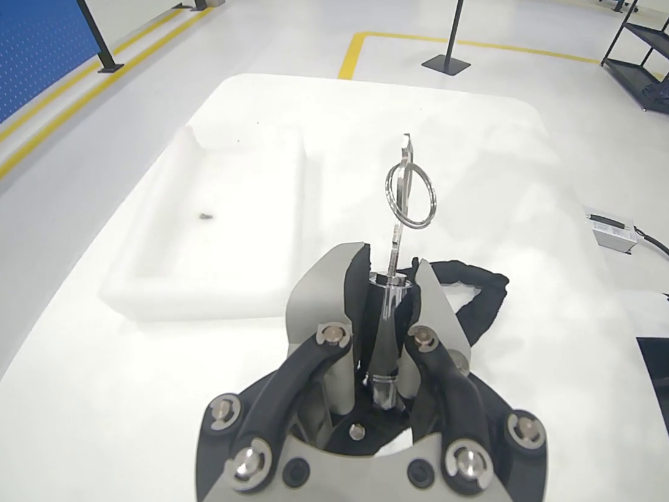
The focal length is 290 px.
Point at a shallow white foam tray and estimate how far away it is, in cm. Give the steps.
Location: (212, 245)
Opposite edges: (134, 222), (301, 225)
Size in pixels = sqrt((301 - 134)^2 + (225 - 222)^2) = 167 px
Physical size: about 16.4 cm
Distance from the camera = focal length * physical size / size in pixels = 290 * 16.4 / 167 = 28.5 cm
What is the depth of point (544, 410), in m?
0.243
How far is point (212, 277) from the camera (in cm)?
25.9
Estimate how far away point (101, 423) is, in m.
0.221
